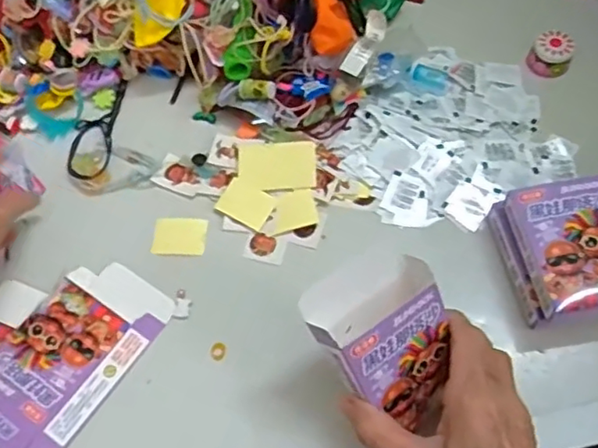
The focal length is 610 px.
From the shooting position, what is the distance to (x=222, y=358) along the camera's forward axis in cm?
41.9

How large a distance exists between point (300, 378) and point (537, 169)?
24.3 cm

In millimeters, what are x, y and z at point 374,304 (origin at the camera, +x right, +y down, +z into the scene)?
(43, 46, 346)

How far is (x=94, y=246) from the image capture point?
0.458 meters

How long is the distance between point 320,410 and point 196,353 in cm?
9.4

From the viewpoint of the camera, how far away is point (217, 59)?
497 mm

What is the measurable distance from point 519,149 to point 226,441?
1.018ft

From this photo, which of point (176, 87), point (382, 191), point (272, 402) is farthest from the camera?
point (176, 87)

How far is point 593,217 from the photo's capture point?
399 mm

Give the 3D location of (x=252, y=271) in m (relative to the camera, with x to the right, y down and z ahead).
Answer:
(-0.034, 0.035, 0.446)

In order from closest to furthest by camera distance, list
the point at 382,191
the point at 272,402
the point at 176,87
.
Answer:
1. the point at 272,402
2. the point at 382,191
3. the point at 176,87

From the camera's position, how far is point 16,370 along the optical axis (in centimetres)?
41.5

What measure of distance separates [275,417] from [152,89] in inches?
11.68

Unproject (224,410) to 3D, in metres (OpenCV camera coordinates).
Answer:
(-0.050, 0.125, 0.404)

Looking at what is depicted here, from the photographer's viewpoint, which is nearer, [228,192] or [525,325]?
[525,325]

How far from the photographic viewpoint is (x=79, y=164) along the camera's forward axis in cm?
48.4

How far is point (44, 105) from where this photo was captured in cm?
51.1

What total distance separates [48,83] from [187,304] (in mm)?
233

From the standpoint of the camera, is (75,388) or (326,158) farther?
(326,158)

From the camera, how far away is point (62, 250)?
0.457 m

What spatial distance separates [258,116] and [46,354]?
24.2 centimetres

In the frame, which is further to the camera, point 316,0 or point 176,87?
point 176,87

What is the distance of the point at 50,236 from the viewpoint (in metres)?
0.463
